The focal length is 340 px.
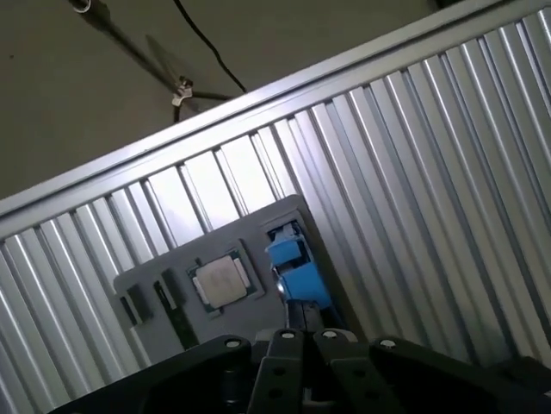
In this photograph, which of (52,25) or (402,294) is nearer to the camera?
(402,294)

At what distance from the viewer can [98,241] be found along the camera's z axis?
1.106 ft

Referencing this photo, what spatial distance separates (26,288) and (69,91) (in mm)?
976

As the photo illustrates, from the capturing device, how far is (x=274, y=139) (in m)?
0.332

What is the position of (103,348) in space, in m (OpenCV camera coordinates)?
(-0.176, 0.139, 0.344)

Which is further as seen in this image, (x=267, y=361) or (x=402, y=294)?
(x=402, y=294)

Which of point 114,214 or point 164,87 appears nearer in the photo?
point 114,214

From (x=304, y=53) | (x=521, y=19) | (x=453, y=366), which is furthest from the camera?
(x=304, y=53)

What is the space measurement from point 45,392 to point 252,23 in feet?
3.520

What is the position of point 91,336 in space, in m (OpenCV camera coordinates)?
(-0.188, 0.128, 0.343)

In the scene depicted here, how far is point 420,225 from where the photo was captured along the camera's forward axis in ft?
1.105

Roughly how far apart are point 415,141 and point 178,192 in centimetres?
23.7

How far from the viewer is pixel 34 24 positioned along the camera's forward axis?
107.8 centimetres

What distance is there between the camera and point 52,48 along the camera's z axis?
108.4 centimetres

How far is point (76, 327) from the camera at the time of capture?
13.48 inches

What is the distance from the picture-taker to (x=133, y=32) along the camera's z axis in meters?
1.084

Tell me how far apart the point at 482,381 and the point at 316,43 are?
3.713 feet

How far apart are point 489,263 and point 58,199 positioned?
43.4 centimetres

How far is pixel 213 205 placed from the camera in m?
0.334

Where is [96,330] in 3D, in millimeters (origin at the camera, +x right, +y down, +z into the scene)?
(-182, 121, 342)

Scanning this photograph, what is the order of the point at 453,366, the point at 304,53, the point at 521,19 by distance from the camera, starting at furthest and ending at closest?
the point at 304,53, the point at 521,19, the point at 453,366

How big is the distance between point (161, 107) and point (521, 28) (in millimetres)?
974

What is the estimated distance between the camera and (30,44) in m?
1.083
